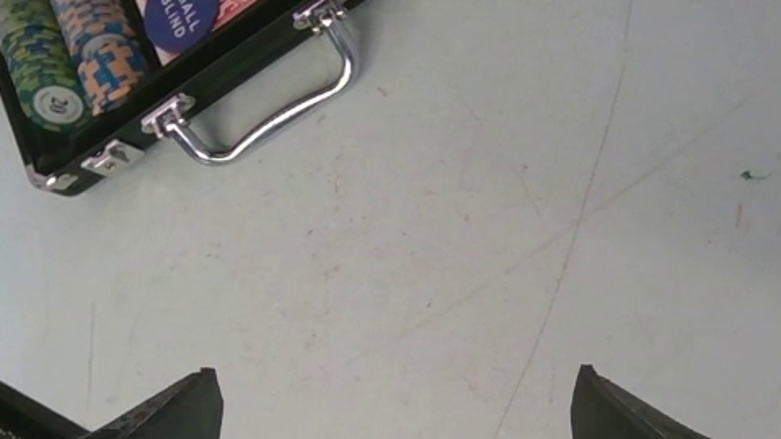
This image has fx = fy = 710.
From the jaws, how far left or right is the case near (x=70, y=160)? 18.5 centimeters left to line up with the case.
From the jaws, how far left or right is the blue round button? 11.6 centimeters left to line up with the blue round button.
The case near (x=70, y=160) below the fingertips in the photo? No.
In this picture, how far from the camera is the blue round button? Depth: 38.6 centimeters.
